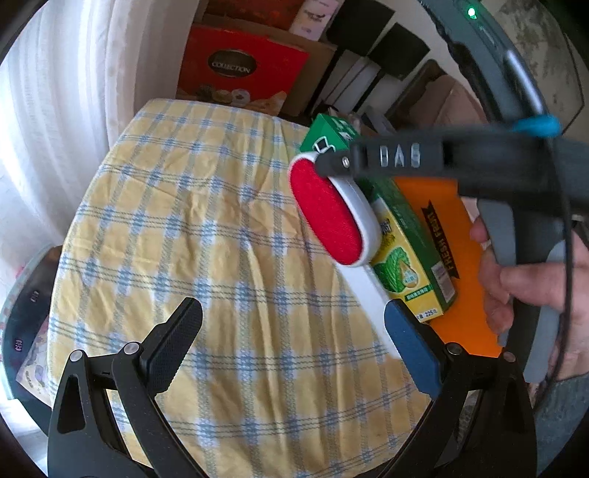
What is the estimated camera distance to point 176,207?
15.9 cm

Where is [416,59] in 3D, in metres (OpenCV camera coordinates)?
(0.491, -0.705, 0.594)

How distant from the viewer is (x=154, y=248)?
13.7cm

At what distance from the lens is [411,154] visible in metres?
0.067

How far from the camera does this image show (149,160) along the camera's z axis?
168 millimetres

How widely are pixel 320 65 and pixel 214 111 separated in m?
0.449

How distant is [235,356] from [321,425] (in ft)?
0.258

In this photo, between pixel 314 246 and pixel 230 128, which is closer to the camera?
pixel 314 246

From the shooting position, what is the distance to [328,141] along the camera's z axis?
215 millimetres

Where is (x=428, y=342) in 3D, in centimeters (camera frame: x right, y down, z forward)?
(5.1, 4.0, 6.8)

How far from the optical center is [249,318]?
0.141 metres

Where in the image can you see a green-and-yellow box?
[409,253]

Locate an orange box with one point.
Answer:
(459, 265)

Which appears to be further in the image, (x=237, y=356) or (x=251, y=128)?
(x=251, y=128)

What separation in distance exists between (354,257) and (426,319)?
8.4cm

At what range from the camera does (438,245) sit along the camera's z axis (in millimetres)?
209

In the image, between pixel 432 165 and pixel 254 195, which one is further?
pixel 254 195

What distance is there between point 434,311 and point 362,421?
4.09 inches

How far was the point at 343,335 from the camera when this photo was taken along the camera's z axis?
161mm

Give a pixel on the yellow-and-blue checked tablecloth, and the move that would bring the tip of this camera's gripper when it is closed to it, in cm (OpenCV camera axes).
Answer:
(176, 228), offset (-8.4, -4.1, 2.1)
